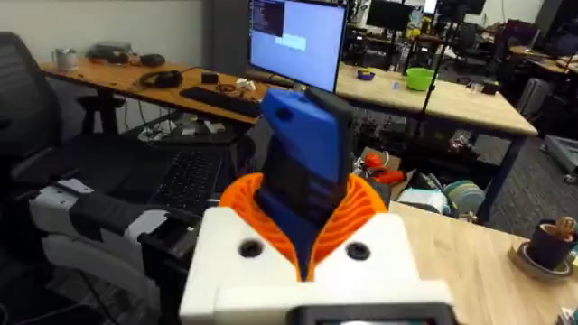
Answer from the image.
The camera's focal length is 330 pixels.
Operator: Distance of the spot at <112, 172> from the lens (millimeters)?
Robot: Depth: 1604 mm.
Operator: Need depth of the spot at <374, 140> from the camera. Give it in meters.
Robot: Close to 2.891 m.
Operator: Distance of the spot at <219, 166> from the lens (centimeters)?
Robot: Its depth is about 92.7 cm.
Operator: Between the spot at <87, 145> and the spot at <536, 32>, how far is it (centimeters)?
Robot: Around 656.5 cm, point to point.
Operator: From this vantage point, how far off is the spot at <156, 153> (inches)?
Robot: It's about 37.6 in away.
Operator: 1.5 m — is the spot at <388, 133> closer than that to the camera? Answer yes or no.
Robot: No
